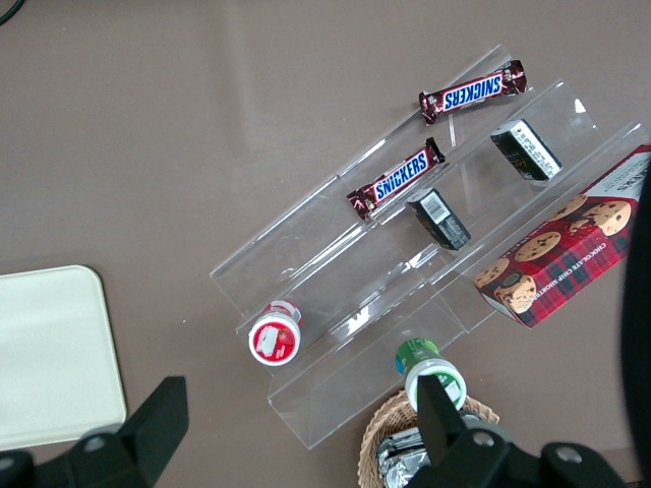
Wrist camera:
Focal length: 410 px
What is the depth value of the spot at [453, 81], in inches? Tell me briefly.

The depth of the spot at [453, 81] is 22.4 in.

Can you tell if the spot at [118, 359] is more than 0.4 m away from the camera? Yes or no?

Yes.

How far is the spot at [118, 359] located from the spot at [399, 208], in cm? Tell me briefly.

Measured point to point, the spot at [118, 359] and the spot at [399, 208] are 46.2 cm apart.

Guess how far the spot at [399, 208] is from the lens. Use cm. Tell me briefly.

The camera is separated from the spot at [399, 208] by 55.2 cm.

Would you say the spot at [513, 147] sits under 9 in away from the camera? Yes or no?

No.

